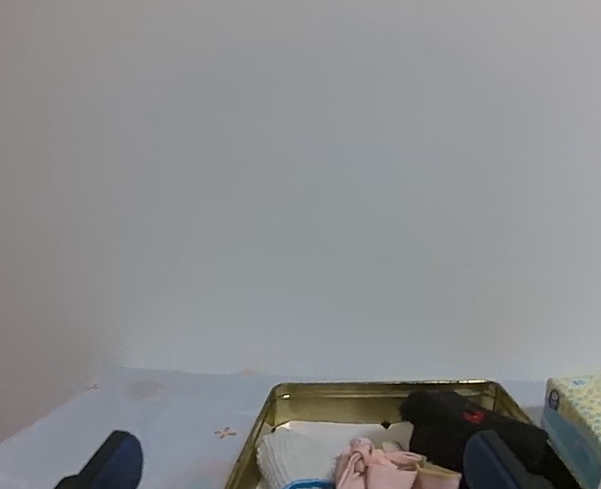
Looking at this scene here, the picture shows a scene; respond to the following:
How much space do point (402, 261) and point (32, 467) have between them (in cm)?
42.6

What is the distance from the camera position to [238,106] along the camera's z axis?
0.421 meters

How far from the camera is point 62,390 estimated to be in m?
0.524

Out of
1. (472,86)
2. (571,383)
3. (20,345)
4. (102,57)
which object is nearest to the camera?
(571,383)

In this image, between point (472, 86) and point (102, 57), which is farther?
point (102, 57)

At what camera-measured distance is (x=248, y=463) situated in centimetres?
22.9

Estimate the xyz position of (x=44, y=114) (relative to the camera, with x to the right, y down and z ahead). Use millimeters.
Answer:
(-381, -219, 482)

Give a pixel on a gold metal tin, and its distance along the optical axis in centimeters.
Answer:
[250, 456], 23.8 centimeters

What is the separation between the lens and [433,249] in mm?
394

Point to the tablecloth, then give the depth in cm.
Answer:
[161,430], 33.1 cm

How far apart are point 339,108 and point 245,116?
10.3 cm

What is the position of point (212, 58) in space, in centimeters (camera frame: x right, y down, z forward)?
(-10.2, -22.5, 42.1)

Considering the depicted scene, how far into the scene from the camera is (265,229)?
430 millimetres

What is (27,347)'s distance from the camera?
53.4 cm

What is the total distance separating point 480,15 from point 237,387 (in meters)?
0.507

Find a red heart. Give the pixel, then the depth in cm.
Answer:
(473, 417), 21.9 cm

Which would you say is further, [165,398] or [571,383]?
[165,398]

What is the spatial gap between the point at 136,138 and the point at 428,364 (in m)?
0.443

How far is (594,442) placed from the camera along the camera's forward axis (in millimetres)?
190

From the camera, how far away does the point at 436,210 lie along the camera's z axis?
0.389 meters
